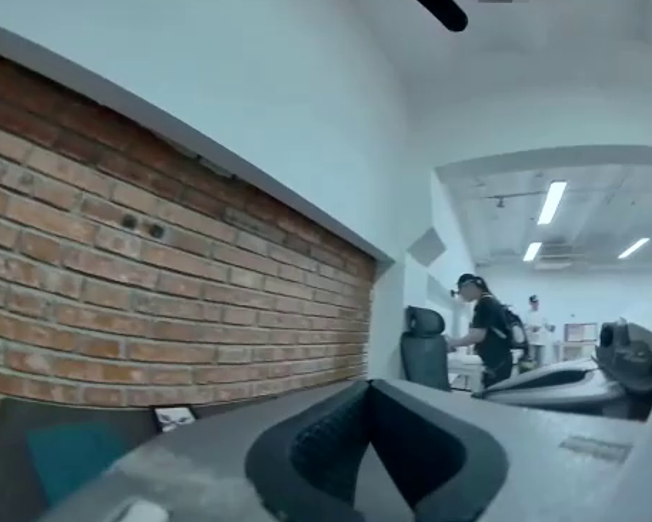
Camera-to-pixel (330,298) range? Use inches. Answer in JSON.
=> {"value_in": 37.0}
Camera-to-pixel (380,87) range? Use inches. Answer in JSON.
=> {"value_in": 45.6}
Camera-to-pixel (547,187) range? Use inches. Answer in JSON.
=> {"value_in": 75.1}
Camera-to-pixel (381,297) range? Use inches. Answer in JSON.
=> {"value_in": 46.2}
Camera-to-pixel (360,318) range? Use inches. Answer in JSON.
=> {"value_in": 43.0}
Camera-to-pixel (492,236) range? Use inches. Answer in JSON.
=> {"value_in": 132.9}
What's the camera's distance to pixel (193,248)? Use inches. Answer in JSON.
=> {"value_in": 22.1}
